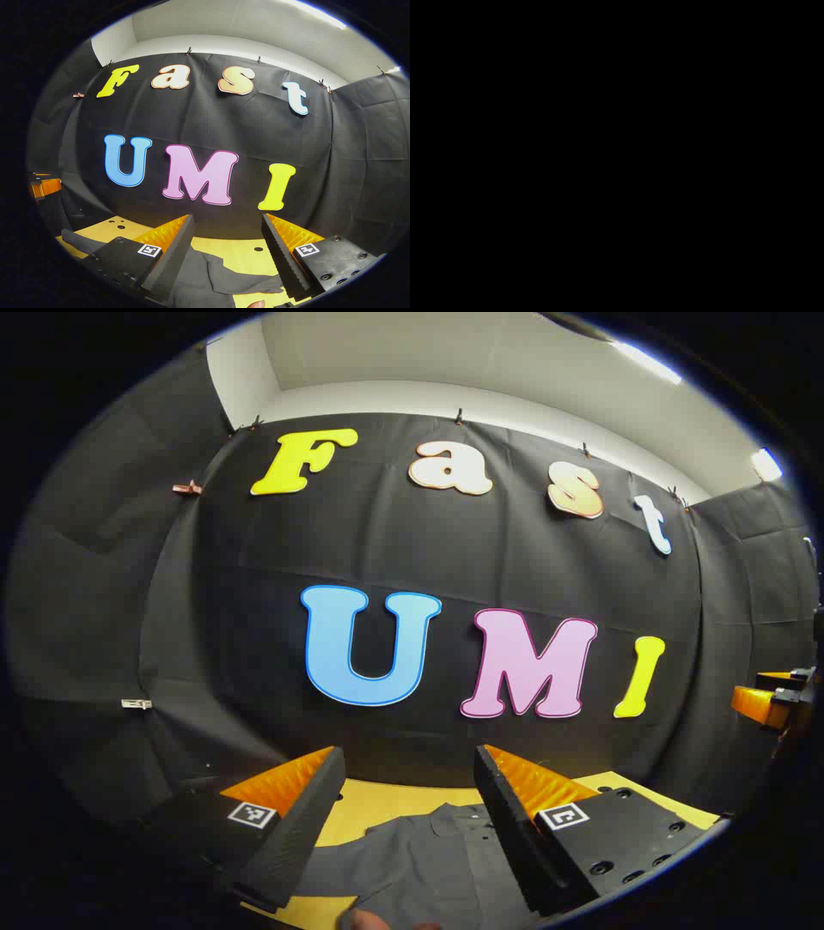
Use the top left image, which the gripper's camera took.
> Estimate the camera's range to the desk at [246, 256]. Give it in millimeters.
Roughly 488 mm.
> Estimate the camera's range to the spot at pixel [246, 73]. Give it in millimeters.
Roughly 763 mm.
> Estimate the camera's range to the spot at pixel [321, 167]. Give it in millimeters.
Roughly 615 mm.
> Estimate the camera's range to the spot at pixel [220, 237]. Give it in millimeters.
Roughly 685 mm.
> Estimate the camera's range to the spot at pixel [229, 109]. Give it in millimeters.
Roughly 699 mm.
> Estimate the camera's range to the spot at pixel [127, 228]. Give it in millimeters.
Roughly 651 mm.
